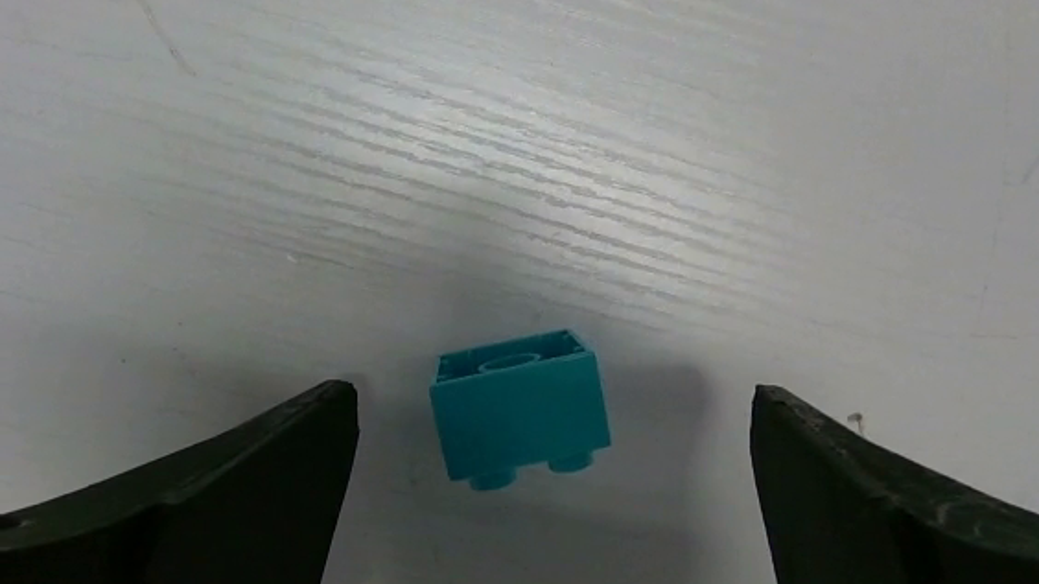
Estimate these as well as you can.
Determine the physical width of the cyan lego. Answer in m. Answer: 0.031
